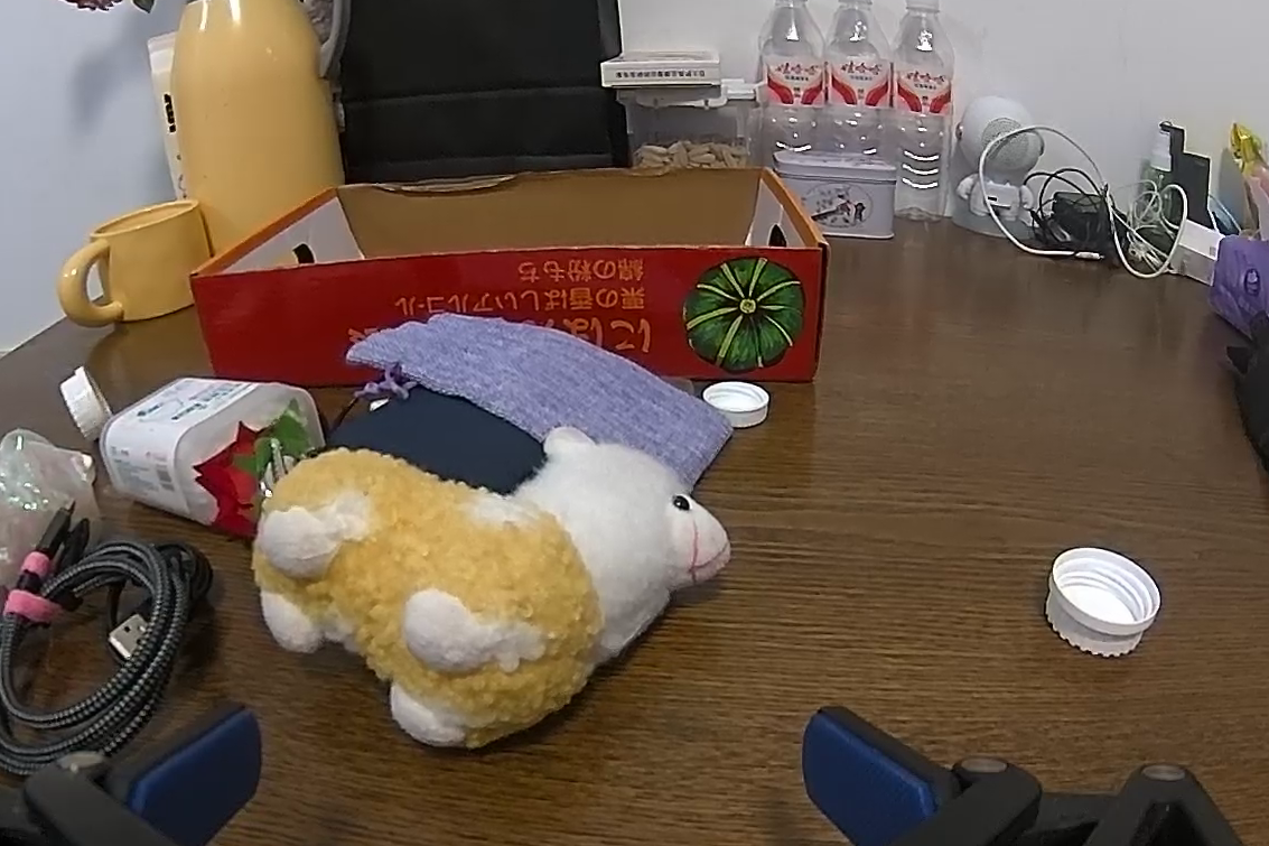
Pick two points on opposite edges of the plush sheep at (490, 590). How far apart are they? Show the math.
Physical size: about 13.5 cm
Edge pixels: (262, 610), (720, 570)
Size in pixels = sqrt((720 - 262)^2 + (610 - 570)^2) = 460 px
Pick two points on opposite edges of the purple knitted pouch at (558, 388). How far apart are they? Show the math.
Physical size: about 14.0 cm
Edge pixels: (401, 324), (717, 453)
Size in pixels = sqrt((717 - 401)^2 + (453 - 324)^2) = 341 px
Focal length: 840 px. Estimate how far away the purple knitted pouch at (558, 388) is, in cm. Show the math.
Distance from the camera = focal length * physical size / size in pixels = 840 * 14.0 / 341 = 34.5 cm
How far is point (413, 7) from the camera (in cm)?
65.2
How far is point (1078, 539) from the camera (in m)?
0.275
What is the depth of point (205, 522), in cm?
31.6
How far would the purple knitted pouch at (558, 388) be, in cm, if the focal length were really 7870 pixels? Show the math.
Distance from the camera = focal length * physical size / size in pixels = 7870 * 14.0 / 341 = 323.1 cm
